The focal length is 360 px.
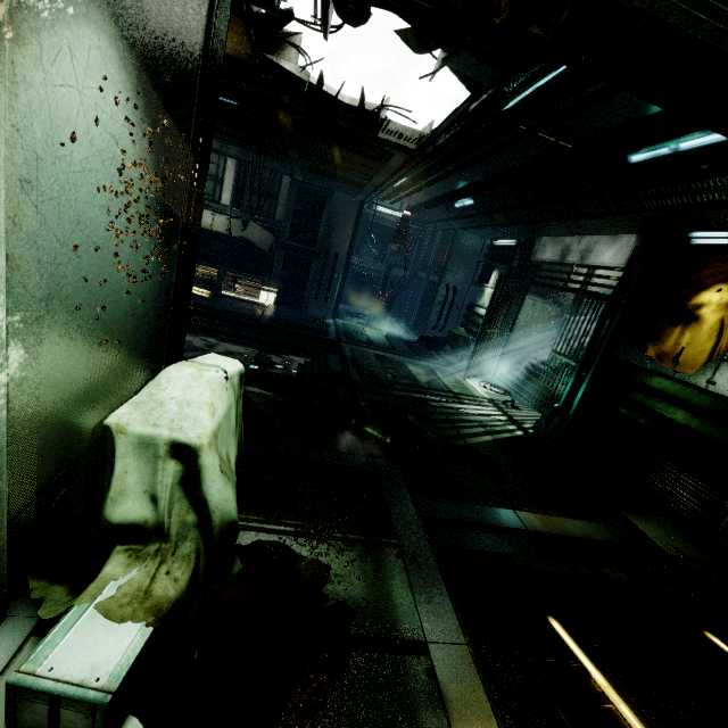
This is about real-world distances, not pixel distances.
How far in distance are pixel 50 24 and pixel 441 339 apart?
1315 cm

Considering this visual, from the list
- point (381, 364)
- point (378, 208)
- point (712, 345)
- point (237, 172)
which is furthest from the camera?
point (378, 208)

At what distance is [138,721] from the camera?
4.37ft

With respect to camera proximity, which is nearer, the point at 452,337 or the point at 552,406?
the point at 552,406

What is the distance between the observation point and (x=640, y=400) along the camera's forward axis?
21.4ft

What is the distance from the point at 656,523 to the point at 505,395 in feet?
15.7

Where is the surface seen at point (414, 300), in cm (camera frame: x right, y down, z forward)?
(235, -293, 1692)

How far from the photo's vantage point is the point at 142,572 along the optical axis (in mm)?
1511

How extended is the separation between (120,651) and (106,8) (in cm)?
233

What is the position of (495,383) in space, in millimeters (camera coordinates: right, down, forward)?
(3894, 590, 10789)

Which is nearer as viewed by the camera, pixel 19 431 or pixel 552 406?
pixel 19 431

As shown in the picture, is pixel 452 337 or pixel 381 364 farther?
pixel 452 337

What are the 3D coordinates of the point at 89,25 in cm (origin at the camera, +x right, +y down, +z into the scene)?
(-98, -121, 130)

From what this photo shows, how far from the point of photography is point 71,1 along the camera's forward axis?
1197 millimetres

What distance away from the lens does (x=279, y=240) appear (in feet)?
41.0

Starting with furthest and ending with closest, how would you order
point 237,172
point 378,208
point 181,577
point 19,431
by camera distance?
point 378,208, point 237,172, point 181,577, point 19,431

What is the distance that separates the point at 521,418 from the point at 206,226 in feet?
37.4

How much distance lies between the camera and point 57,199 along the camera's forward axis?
4.37 ft

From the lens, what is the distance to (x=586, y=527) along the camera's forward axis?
4660 millimetres

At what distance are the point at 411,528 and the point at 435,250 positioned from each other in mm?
14419

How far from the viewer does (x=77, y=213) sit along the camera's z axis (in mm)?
1463

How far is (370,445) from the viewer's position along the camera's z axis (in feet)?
16.5

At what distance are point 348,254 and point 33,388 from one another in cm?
1250
